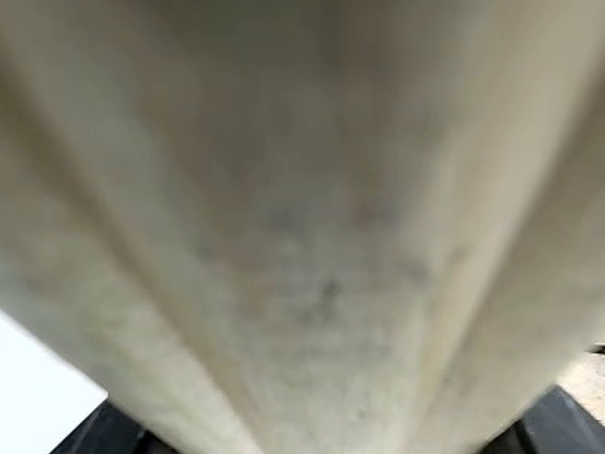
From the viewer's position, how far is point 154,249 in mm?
39

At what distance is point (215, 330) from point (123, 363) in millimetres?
11

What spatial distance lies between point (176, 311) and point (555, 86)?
3.6cm

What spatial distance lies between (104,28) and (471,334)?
1.60 inches

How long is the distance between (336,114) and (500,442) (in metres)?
0.054

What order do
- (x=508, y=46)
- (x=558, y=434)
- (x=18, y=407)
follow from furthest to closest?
(x=18, y=407), (x=558, y=434), (x=508, y=46)

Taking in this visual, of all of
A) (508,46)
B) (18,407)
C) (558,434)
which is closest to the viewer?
(508,46)

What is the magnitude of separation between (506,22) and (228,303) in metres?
0.030

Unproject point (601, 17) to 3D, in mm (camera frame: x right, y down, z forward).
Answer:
(19, -13, 29)

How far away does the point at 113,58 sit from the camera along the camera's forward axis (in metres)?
0.031

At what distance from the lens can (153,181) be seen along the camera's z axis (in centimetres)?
3.5

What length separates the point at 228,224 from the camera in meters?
0.036

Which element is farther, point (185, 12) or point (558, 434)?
point (558, 434)

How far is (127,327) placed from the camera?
0.044m

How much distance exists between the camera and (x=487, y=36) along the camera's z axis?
0.029 metres

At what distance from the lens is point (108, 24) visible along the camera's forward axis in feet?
0.100

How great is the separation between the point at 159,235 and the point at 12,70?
0.014 meters

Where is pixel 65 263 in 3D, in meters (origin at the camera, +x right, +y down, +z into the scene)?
(-0.019, 0.003, 0.039)

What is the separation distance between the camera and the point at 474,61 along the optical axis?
0.097ft

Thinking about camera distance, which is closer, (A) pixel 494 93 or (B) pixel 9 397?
(A) pixel 494 93

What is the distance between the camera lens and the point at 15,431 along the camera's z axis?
0.170m

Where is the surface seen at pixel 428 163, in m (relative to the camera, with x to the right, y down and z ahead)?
(0.009, -0.004, 0.032)
